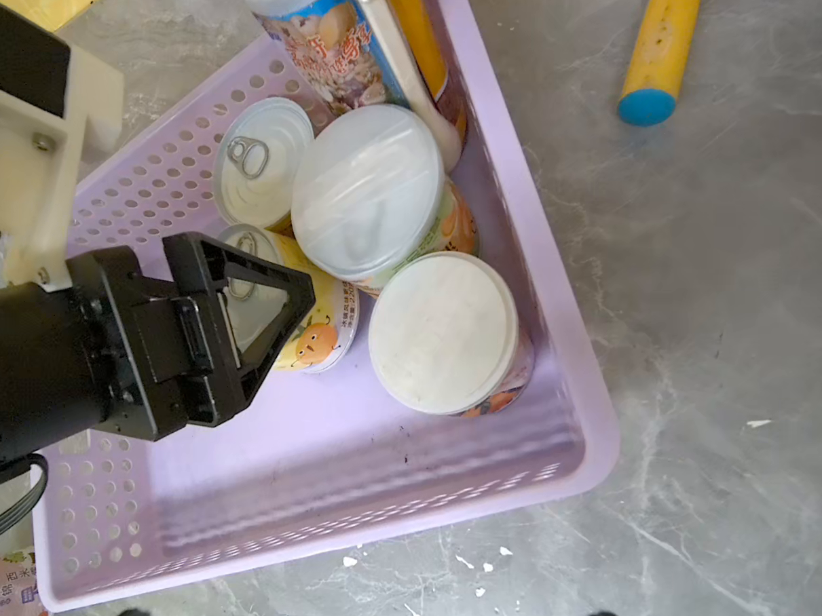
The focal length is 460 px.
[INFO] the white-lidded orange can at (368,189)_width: 7.7 cm
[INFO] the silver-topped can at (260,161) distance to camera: 27.7 cm
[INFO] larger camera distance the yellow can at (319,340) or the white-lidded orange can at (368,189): The yellow can
